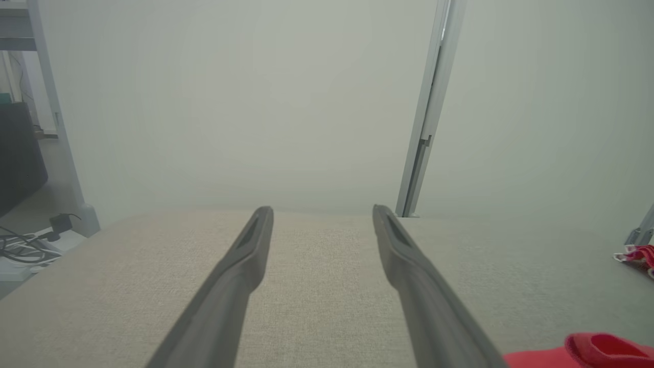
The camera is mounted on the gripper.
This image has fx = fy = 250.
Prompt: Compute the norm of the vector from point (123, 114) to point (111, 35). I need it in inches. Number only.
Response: 7.3

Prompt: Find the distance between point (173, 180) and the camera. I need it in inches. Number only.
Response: 28.3

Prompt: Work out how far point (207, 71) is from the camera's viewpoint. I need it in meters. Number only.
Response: 0.623

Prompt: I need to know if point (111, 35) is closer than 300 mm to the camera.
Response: no

